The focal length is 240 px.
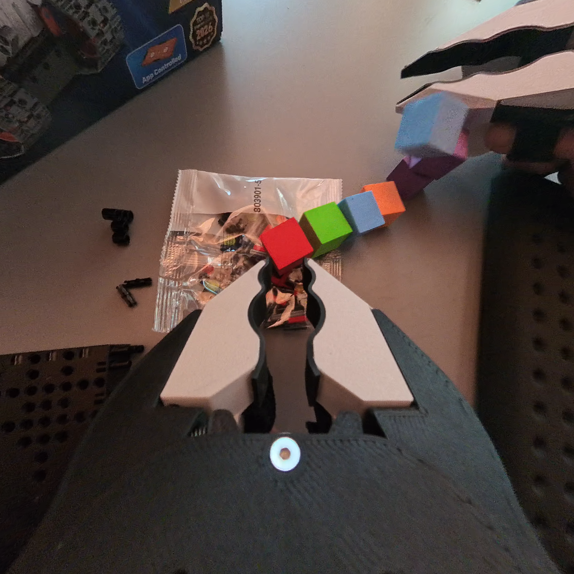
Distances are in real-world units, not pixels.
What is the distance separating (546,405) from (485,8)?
0.419 m

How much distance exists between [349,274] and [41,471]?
0.210m

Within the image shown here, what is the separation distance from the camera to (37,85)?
14.3 centimetres

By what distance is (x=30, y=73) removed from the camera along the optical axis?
0.137m

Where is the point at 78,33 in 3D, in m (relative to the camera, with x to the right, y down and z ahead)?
(-0.121, -0.148, 0.140)

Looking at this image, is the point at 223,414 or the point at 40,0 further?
the point at 40,0

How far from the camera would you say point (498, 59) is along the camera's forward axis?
0.549 feet

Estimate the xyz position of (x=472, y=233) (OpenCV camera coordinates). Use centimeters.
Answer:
(16.2, -4.7, 21.0)

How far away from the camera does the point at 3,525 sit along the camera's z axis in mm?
112

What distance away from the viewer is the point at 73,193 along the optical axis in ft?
0.569

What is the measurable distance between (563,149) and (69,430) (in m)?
0.331

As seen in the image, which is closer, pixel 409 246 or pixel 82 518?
pixel 82 518

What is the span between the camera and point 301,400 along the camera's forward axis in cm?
16.4

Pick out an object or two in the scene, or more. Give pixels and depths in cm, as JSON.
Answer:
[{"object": "black connector", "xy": [118, 223], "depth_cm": 16.2}, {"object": "black perforated plate", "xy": [46, 388], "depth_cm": 12.8}, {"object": "blurred light-blue cube", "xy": [431, 124], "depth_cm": 13.5}]

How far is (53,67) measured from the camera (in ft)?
0.469

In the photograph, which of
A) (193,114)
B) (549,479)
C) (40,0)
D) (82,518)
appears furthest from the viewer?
(193,114)

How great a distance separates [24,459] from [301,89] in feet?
1.040

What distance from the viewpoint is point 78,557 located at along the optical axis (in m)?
0.038
